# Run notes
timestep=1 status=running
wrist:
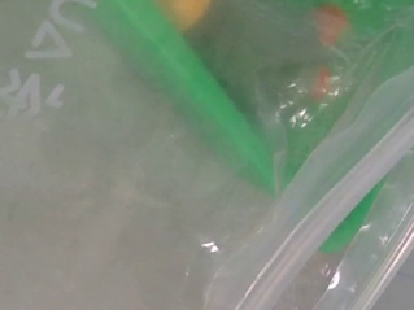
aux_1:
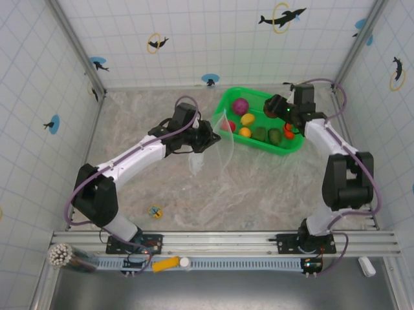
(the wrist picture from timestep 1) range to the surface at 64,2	260mm
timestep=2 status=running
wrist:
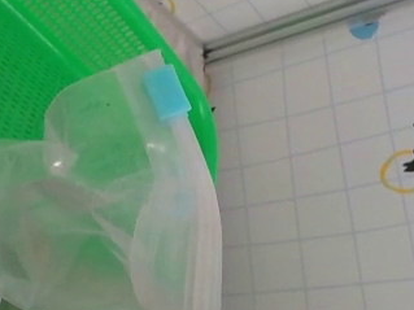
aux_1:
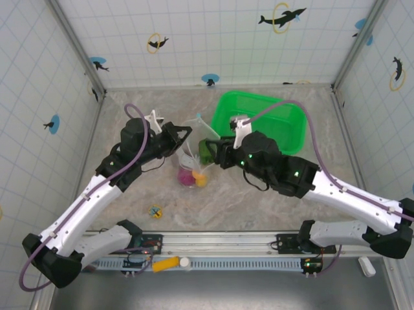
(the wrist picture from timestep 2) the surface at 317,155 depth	835mm
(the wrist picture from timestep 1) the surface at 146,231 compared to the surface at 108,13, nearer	The surface at 108,13
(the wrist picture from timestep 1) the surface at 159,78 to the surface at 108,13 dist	57mm
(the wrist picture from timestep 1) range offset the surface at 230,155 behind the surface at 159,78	76mm
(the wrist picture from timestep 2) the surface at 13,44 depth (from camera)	492mm
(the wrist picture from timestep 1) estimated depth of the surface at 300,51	367mm
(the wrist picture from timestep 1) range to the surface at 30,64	251mm
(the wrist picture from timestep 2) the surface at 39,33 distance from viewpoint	524mm
